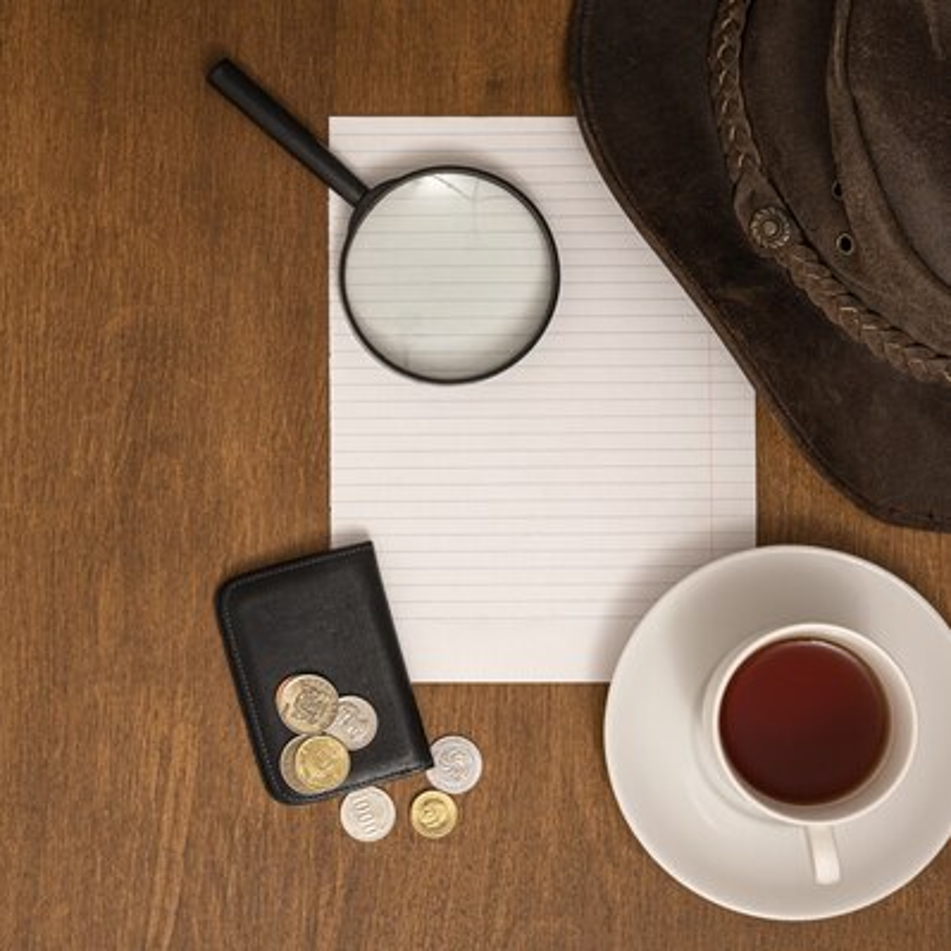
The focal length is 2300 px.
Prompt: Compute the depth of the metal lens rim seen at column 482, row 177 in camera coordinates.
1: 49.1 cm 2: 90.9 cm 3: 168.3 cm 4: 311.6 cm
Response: 2

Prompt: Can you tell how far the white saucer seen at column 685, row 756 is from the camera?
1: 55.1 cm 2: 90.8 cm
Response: 2

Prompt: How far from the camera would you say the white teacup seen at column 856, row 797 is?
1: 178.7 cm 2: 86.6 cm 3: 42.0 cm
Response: 2

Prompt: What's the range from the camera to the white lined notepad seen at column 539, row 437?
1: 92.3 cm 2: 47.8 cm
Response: 1

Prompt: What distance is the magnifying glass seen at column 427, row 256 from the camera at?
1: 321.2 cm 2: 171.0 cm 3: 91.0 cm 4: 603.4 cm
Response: 3

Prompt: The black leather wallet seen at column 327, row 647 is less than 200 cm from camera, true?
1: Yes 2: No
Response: 1

